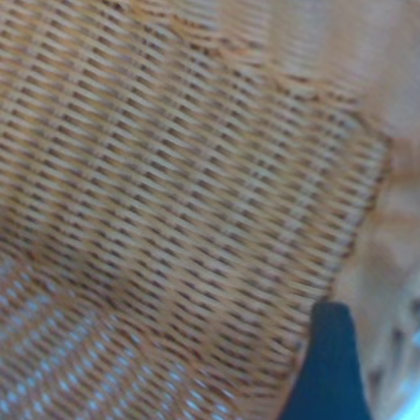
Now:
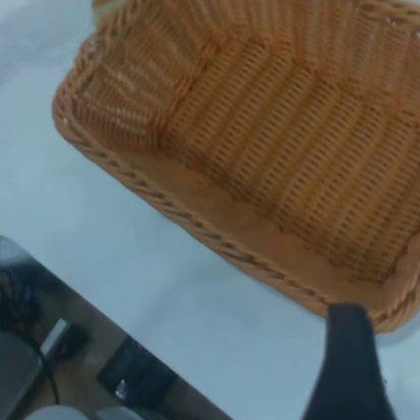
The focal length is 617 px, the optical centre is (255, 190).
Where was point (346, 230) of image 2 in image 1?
[214, 297]
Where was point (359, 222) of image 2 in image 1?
[233, 285]
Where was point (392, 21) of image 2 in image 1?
out of view
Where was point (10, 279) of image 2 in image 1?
out of view
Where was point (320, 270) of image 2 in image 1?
[173, 389]
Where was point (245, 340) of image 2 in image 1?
out of view
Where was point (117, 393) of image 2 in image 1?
hidden
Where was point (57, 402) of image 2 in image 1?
hidden
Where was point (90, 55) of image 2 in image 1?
out of view
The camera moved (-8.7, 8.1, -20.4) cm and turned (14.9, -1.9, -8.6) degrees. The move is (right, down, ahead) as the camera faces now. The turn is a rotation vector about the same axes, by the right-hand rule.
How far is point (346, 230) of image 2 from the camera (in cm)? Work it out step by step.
In image 1: (214, 297)
Lens distortion: small
With the camera's turn undone = (214, 297) rotated by (-14.9, 1.9, 8.6) degrees = (202, 467)
Shift in y = 467 - 230 = 237 px
Pixels from centre = 467 - 190 = 277 px
Depth = (focal length * move down - pixels from centre * move ahead) / shift = (617 * 8.1 - 277 * (-20.4)) / 237 = (4997.7 - (-5650.8)) / 237 = 10648.5 / 237 = 44.9 cm
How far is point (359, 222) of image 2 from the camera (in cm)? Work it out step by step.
In image 1: (233, 285)
Lens distortion: small
With the camera's turn undone = (233, 285) rotated by (-14.9, 1.9, 8.6) degrees = (225, 456)
Shift in y = 456 - 222 = 234 px
Pixels from centre = 456 - 190 = 266 px
Depth = (focal length * move down - pixels from centre * move ahead) / shift = (617 * 8.1 - 266 * (-20.4)) / 234 = (4997.7 - (-5426.4)) / 234 = 10424.1 / 234 = 44.5 cm
